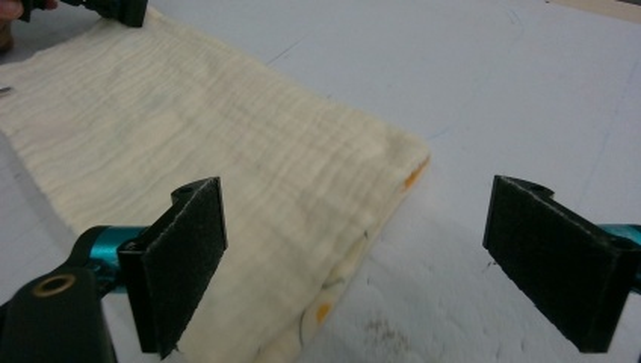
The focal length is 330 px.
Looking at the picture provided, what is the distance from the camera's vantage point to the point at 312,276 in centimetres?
14.4

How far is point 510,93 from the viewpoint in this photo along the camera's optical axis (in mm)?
203

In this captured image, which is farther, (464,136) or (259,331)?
(464,136)

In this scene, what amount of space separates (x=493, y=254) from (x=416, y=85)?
0.476 ft

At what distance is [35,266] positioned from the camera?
0.513 ft

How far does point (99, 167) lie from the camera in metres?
0.192

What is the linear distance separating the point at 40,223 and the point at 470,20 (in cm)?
31.4

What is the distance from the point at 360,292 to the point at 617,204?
12.9cm

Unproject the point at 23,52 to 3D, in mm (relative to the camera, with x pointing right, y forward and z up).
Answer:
(-250, 275, 108)

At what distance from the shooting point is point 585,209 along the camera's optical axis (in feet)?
0.505

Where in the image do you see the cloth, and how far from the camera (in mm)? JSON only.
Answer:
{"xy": [227, 142], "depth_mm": 196}

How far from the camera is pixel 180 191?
0.294ft

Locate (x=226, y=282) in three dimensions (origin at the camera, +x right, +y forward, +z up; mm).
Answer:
(-42, 146, -45)

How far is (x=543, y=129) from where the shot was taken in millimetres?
185

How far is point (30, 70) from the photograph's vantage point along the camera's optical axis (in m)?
0.257

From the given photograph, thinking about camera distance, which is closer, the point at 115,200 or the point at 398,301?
the point at 398,301

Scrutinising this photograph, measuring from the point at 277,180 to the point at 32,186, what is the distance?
14.2cm

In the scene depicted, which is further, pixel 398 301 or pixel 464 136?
pixel 464 136
